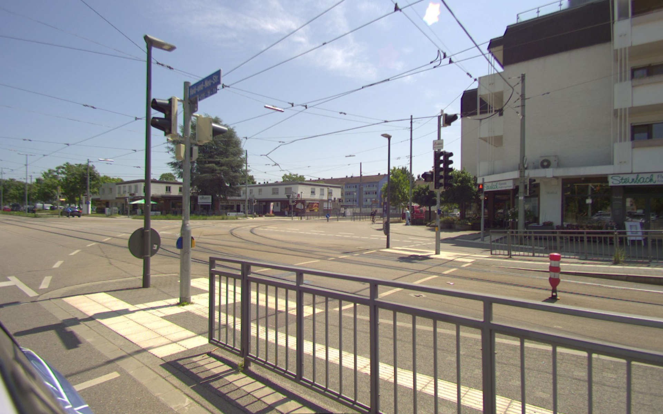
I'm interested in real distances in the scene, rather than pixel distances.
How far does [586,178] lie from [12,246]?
25.7m

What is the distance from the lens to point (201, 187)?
2542 inches

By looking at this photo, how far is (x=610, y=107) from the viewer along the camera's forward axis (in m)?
17.5

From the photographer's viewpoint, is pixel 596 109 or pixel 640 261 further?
pixel 596 109

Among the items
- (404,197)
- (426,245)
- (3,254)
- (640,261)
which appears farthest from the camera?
(404,197)

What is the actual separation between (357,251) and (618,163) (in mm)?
13367

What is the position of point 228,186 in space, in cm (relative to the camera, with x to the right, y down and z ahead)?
(-1809, -347, 6367)

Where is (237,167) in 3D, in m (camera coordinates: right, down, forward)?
(-16.56, -6.84, 63.98)

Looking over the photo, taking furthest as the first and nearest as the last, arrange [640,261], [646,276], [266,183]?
[266,183] → [640,261] → [646,276]

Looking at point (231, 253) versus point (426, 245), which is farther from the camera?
point (426, 245)

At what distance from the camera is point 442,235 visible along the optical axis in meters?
21.4

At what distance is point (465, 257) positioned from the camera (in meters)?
11.0

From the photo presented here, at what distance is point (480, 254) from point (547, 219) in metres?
9.67

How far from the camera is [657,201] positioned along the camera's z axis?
18.2 meters

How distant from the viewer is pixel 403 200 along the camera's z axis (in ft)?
152

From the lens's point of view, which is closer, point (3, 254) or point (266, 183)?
point (3, 254)

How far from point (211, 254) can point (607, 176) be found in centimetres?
1941

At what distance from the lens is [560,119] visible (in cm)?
1890

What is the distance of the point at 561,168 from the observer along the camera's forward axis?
1736 centimetres

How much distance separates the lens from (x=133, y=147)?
75.2ft

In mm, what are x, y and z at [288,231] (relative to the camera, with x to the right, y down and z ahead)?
(-2582, 1699, 23570)

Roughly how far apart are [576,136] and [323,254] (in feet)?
52.4

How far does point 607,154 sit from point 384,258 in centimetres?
1486
